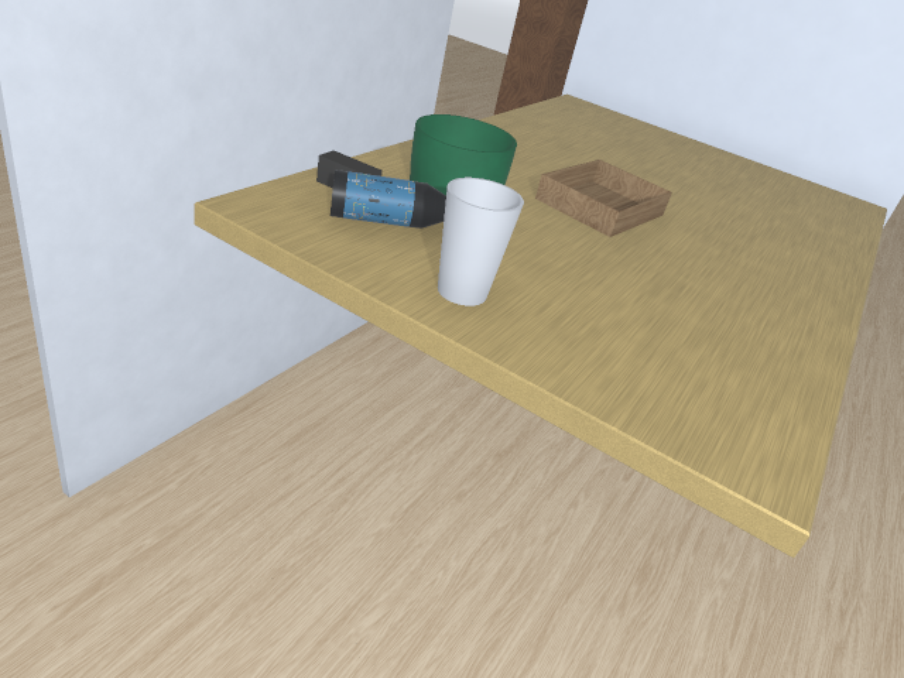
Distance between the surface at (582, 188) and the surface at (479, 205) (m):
0.399
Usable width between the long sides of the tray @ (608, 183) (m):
0.126
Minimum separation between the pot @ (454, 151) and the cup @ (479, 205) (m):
0.169
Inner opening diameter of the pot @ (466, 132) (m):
0.129
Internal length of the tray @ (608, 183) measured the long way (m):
0.154
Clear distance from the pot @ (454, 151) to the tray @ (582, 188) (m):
0.053
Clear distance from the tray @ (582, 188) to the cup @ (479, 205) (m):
0.263
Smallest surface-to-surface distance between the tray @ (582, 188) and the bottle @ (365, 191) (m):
0.180
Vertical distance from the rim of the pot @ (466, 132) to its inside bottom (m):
0.075
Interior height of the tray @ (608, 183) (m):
0.036
